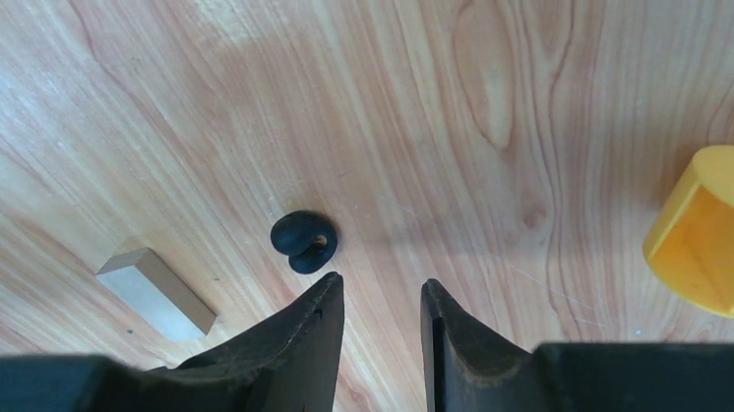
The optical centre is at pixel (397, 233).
Please provide the x, y, z coordinates, in inches, of the black earbud in a frame centered at the closed fingertips of the gripper and aligned with the camera (x right, y down, z forward).

(-1.1, -0.7, 0.3)

